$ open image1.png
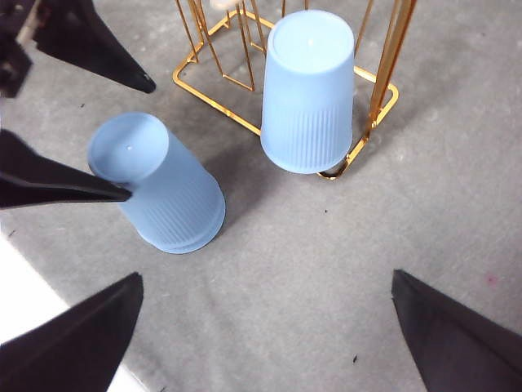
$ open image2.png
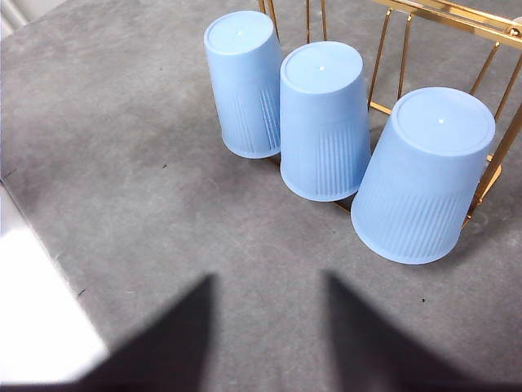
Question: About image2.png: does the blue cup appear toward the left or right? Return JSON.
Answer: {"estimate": "right"}

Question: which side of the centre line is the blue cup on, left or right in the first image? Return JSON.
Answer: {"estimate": "left"}

